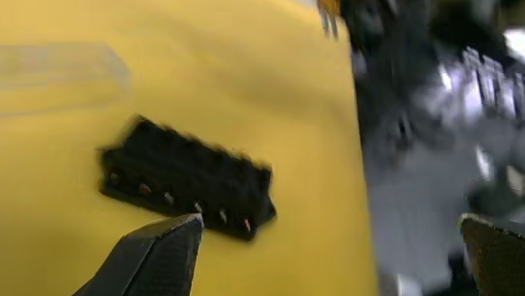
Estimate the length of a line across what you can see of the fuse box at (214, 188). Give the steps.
Physical span ~ 10.2 cm
Opposite edges: (104, 148), (276, 211)
Span in the image = sqrt((276 - 104)**2 + (211 - 148)**2) = 183 px
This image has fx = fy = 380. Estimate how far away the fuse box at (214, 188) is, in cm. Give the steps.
Depth = focal length * physical span / span in the image = 380 * 10.2 / 183 = 21.2 cm
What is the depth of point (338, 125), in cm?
34.6
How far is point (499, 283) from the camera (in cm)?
8.3
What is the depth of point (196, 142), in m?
0.225
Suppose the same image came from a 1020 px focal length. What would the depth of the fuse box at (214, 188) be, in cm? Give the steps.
Depth = focal length * physical span / span in the image = 1020 * 10.2 / 183 = 56.9 cm
